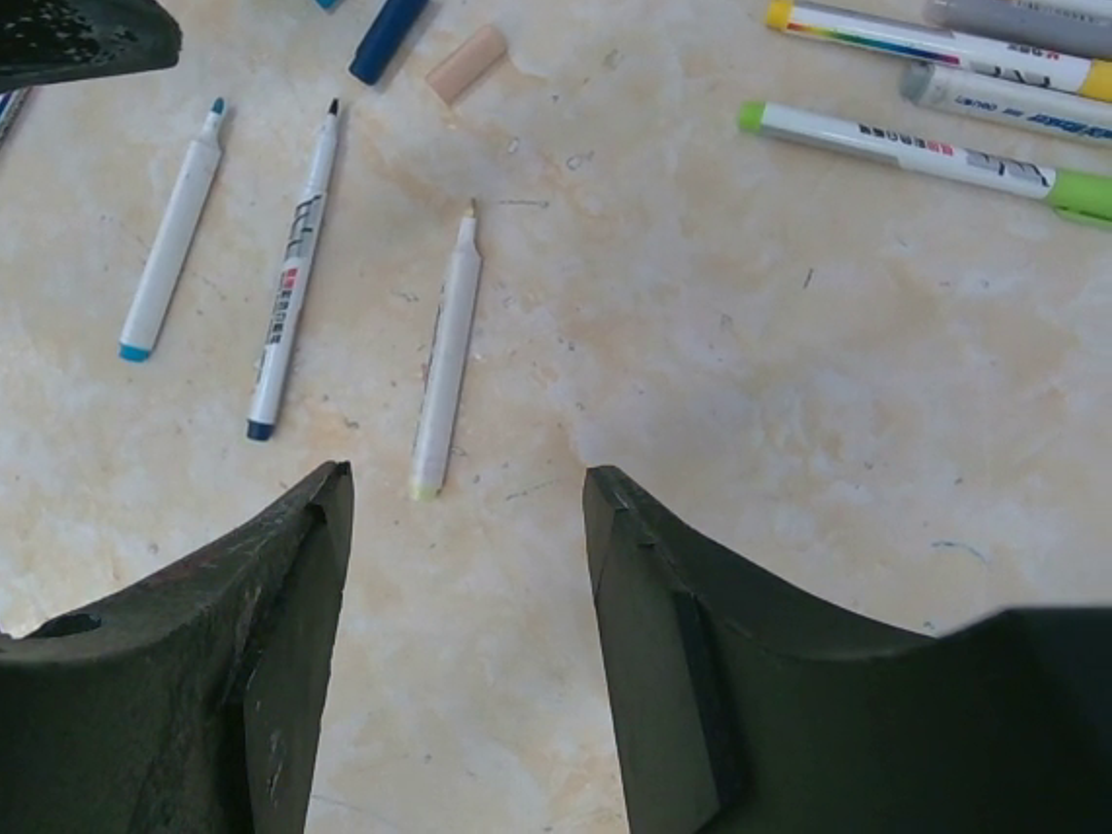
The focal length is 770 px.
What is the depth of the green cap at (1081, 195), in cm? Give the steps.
Real size ≈ 1.5 cm
Endpoints: (1078, 221), (1085, 175)
Size in pixels = √((1085 - 1078)² + (221 - 175)²) = 47 px
Depth = focal length · real size / size in pixels = 770 · 1.5 / 47 = 24.6 cm
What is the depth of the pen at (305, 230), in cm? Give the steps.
Real size ≈ 13.4 cm
Endpoints: (257, 441), (335, 101)
Size in pixels = √((335 - 257)² + (441 - 101)²) = 349 px
Depth = focal length · real size / size in pixels = 770 · 13.4 / 349 = 29.6 cm
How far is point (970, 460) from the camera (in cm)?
25.3
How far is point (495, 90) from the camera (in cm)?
28.6
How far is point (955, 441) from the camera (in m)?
0.254
